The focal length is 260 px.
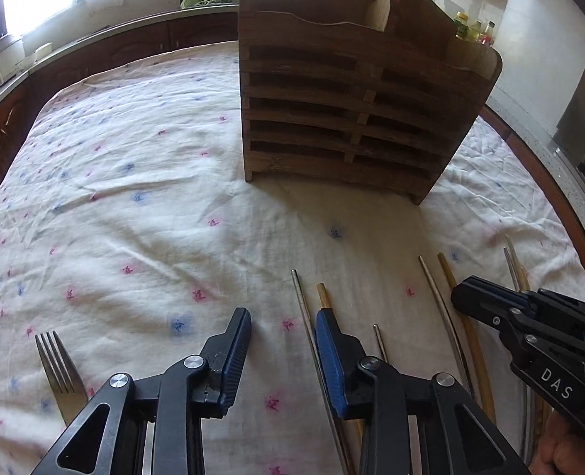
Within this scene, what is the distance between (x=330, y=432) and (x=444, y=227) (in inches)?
6.59

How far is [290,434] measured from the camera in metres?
0.093

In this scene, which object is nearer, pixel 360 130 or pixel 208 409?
pixel 208 409

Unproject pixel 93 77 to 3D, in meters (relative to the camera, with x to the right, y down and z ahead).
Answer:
(-0.327, -0.277, 0.265)

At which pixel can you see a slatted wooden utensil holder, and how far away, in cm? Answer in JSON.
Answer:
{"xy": [335, 103], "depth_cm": 12.6}

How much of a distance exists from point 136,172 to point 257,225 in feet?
0.362

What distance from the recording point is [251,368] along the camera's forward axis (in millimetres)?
108

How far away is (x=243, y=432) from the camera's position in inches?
3.56

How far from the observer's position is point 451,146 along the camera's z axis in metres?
0.141

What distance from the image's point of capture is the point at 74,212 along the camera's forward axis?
0.142m

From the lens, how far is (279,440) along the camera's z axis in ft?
0.296

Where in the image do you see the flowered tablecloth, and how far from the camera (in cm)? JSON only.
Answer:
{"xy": [127, 207], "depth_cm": 15.0}

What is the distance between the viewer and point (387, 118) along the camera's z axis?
13.4 cm

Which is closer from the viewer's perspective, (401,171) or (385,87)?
(385,87)

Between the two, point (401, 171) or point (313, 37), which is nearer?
point (313, 37)

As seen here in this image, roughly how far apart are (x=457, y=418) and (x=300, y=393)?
0.075m

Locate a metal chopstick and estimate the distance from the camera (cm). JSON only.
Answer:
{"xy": [300, 298], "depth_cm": 13.1}

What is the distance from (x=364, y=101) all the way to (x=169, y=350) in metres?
0.165

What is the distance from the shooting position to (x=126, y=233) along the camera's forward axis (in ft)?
0.453

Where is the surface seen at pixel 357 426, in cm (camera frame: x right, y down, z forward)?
(3.3, 9.1, 9.7)
